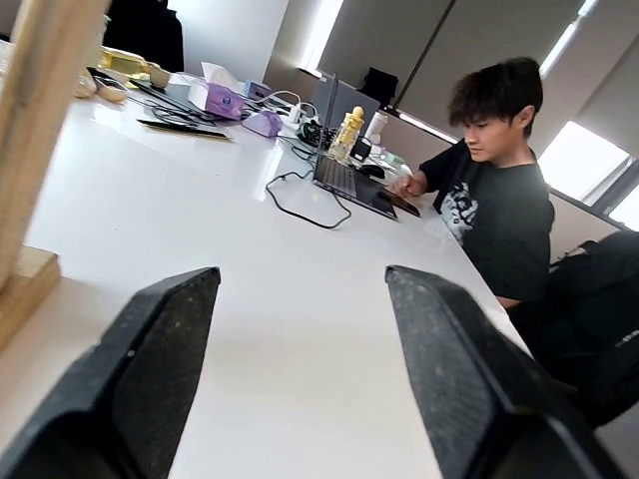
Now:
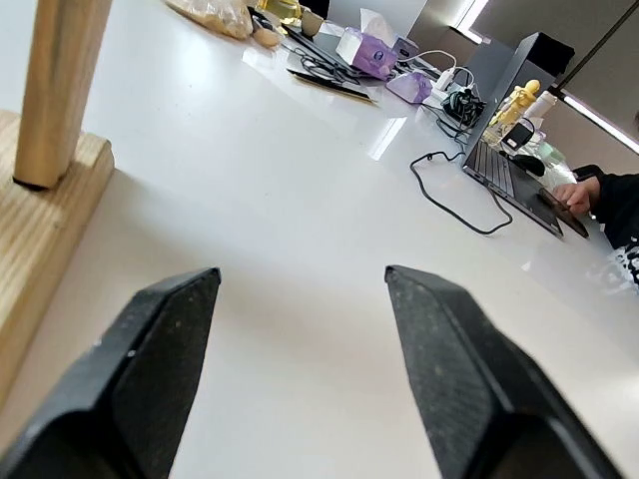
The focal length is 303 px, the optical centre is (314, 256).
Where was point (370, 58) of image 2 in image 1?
[220, 103]
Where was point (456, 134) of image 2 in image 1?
[309, 156]
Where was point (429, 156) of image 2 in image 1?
[282, 176]
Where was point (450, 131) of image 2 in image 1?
[304, 154]
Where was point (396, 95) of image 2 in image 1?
[253, 131]
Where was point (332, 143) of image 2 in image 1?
[189, 177]
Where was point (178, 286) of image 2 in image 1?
on the gripper
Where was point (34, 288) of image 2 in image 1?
out of view
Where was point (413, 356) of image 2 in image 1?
on the gripper
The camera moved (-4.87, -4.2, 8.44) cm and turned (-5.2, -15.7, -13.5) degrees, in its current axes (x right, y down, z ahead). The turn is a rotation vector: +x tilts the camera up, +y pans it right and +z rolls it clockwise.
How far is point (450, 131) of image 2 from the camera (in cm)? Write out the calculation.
In image 1: (304, 154)
Lens distortion: small
Without the rotation = (304, 154) rotated by (5.2, 15.7, 13.5) degrees = (419, 128)
Disparity in x = 419 − 450 = -31 px
Pixels from centre = 419 − 314 = 105 px
Depth = (focal length × move right − pixels from centre × move ahead) / disparity = (303 × (-4.87) − 105 × 8.44) / (-31) = (-1475.61 − 886.2) / (-31) = -2361.81 / (-31) = 76.2 cm
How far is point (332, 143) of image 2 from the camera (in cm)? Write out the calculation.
In image 1: (189, 177)
Lens distortion: small
Without the rotation = (189, 177) rotated by (5.2, 15.7, 13.5) degrees = (299, 136)
Disparity in x = 299 − 332 = -33 px
Pixels from centre = 299 − 314 = -15 px
Depth = (focal length × move right − pixels from centre × move ahead) / disparity = (303 × (-4.87) − (-15) × 8.44) / (-33) = (-1475.61 − (-126.6)) / (-33) = -1349.01 / (-33) = 40.9 cm
